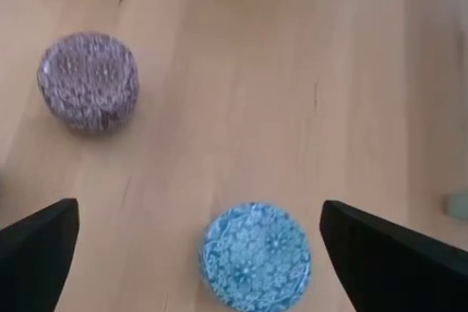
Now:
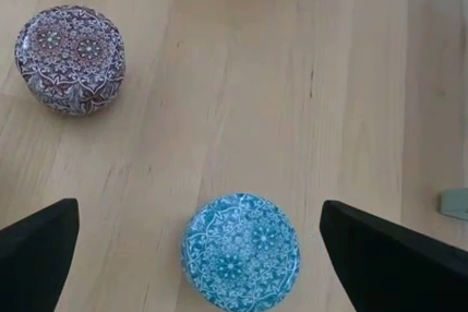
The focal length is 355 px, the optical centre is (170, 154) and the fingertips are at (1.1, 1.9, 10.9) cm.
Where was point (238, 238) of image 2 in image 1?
[252, 244]
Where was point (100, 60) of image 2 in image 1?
[116, 82]
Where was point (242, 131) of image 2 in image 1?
[252, 143]
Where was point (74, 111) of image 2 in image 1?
[93, 130]
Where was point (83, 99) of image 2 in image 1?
[101, 119]
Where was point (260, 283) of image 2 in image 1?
[274, 286]
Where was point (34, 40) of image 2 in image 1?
[55, 67]
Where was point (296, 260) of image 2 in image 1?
[307, 263]
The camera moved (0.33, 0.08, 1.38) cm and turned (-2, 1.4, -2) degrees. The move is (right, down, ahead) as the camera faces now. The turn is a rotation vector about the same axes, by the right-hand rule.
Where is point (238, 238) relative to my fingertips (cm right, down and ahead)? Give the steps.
Same point in image 1: (252, 244)
Lens distortion: small
Corrected for the turn = (252, 244) rotated by (2, -1.4, 2) degrees = (239, 233)
Parallax in y = 233 - 238 = -5 px, too small to triangulate
Depth ≈ 18.3 cm
Right of the camera = (x - centre x) · depth / focal length = (238 - 170) · 18.3 / 355 = 3.5 cm
Down from the camera = (y - centre y) · depth / focal length = (238 - 154) · 18.3 / 355 = 4.3 cm
From the fingertips = (right, down, depth) - fingertips = (3.5, 4.3, 18.3) - (1.1, 1.9, 10.9) = (2.4, 2.4, 7.4) cm
Between the fingers? no
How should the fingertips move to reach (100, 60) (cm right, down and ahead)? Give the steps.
Same point in image 1: (116, 82)
Lens distortion: small
Corrected for the turn = (116, 82) rotated by (2, -1.4, 2) degrees = (109, 67)
Parallax in x = 109 - 100 = 9 px, too small to triangulate
Depth ≈ 20.2 cm
Right of the camera = (x - centre x) · depth / focal length = (100 - 170) · 20.2 / 355 = -4.0 cm
Down from the camera = (y - centre y) · depth / focal length = (60 - 154) · 20.2 / 355 = -5.3 cm
From the fingertips = (right, down, depth) - fingertips = (-4.0, -5.3, 20.2) - (1.1, 1.9, 10.9) = (-5.1, -7.2, 9.3) cm
Between the fingers? no
